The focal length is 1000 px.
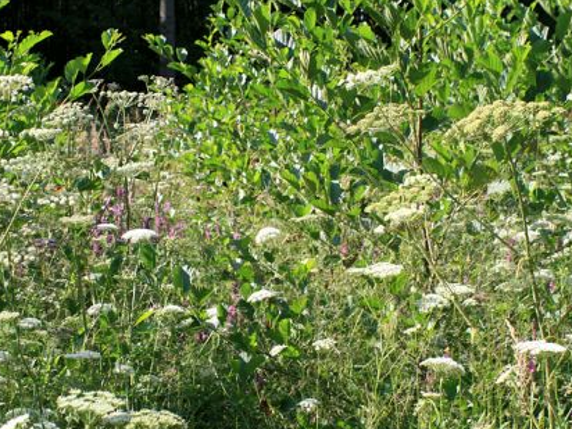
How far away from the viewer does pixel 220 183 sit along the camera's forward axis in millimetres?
5115

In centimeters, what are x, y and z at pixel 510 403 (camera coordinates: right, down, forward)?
(68, 57, 300)

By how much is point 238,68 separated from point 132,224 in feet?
5.40

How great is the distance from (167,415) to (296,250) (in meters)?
2.64

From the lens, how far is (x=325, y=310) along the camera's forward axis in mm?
3447

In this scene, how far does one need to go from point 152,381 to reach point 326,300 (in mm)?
901

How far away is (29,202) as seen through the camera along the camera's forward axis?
10.8ft

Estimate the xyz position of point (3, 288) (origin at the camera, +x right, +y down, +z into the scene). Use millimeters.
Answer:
(-854, 223, 3005)

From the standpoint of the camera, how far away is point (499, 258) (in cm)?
391

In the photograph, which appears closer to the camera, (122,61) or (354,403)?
(354,403)

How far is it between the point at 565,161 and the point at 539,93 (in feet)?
2.63

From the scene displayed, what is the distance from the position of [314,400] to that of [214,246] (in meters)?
1.21

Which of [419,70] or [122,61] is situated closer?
[419,70]

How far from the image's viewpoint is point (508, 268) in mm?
3344

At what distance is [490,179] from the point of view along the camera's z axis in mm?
2992

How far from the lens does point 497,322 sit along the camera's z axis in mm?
3244

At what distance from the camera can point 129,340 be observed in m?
3.01

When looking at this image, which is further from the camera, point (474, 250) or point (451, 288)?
point (474, 250)

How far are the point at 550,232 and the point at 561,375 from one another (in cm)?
60

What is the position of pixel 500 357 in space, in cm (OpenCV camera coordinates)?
(67, 45, 312)

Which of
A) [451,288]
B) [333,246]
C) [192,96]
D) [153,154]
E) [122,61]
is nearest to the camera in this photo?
[451,288]

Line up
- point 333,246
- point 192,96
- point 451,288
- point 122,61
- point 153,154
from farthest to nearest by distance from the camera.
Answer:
point 122,61 > point 192,96 > point 153,154 > point 333,246 > point 451,288

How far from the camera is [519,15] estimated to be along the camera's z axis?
4.01 meters
